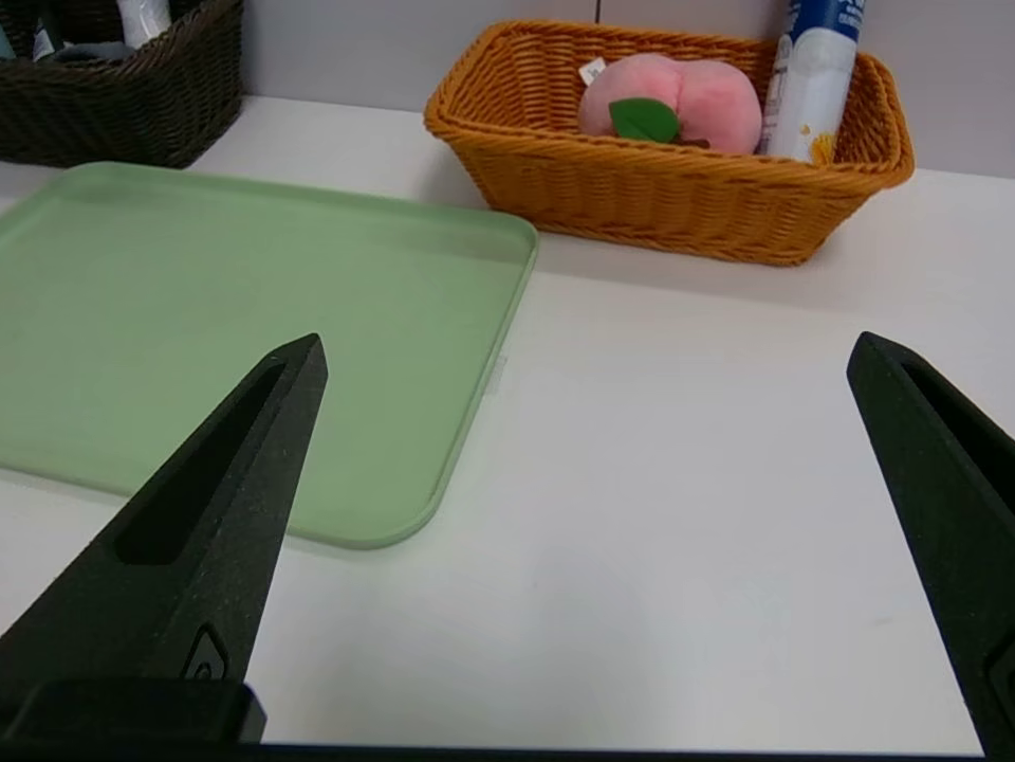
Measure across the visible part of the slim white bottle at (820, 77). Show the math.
Real size ≈ 4.8 cm
Endpoints: (774, 68), (849, 84)
Size in the image = √((849 − 774)² + (84 − 68)²) = 77 px
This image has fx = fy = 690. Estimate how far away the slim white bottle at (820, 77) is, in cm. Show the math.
Distance = focal length × real size ÷ size in the image = 690 × 4.8 ÷ 77 = 43.0 cm
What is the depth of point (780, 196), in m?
0.396
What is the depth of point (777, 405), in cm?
37.5
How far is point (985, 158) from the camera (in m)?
0.541
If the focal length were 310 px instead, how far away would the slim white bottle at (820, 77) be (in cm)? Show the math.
Distance = focal length × real size ÷ size in the image = 310 × 4.8 ÷ 77 = 19.3 cm
